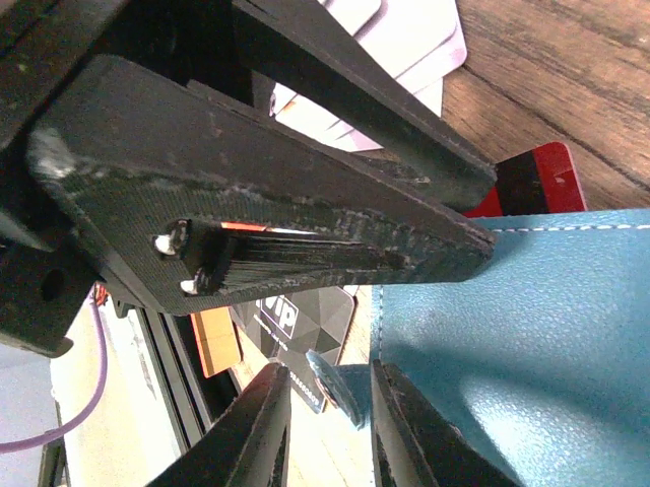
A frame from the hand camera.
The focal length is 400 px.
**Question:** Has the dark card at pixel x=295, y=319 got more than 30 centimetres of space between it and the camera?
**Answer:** no

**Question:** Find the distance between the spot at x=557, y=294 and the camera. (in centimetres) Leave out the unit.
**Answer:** 7.6

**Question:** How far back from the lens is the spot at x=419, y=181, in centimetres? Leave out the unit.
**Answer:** 9.6

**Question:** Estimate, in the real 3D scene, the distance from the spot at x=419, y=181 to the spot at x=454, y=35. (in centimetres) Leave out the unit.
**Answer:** 4.7

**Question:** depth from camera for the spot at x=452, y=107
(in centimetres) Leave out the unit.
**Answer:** 11.2

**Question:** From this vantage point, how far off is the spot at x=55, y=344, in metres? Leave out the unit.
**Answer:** 0.082

